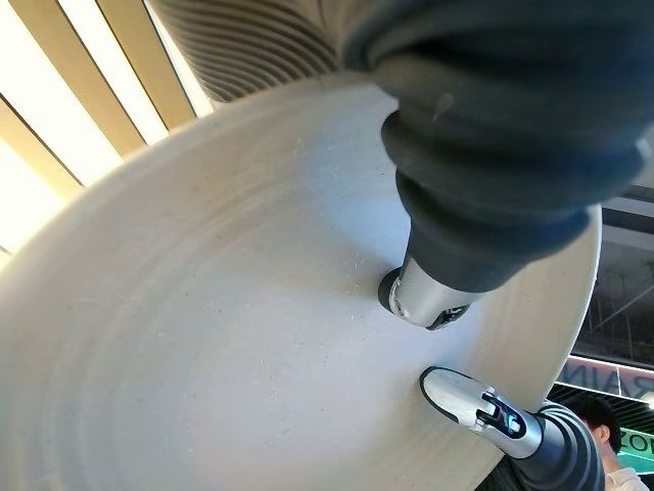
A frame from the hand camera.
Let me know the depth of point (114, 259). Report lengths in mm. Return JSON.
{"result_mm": 136}
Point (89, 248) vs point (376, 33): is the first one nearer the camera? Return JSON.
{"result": false}
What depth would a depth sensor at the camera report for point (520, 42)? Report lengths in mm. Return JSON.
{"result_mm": 56}
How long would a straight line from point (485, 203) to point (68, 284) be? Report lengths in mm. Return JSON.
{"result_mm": 159}
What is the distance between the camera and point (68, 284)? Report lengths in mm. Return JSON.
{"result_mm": 133}
